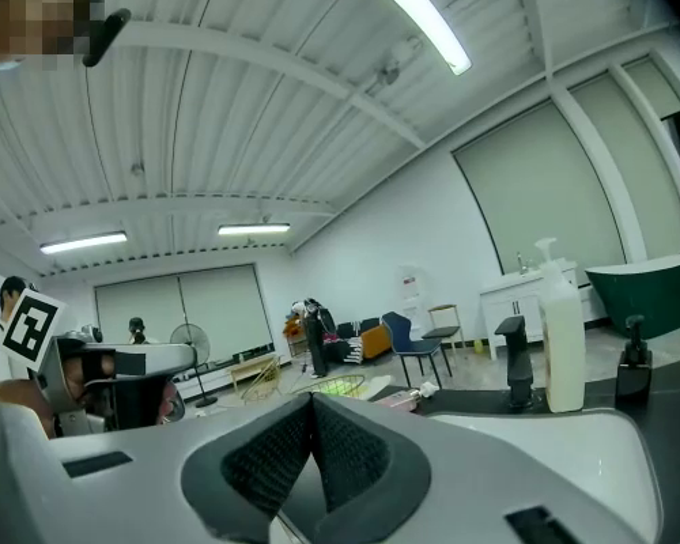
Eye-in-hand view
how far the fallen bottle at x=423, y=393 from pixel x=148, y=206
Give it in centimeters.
307.1 cm

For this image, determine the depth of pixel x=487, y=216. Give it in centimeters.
240.0 cm

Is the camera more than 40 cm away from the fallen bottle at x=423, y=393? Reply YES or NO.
YES

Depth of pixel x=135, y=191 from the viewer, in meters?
1.646 m

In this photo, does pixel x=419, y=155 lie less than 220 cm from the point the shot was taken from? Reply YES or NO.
NO

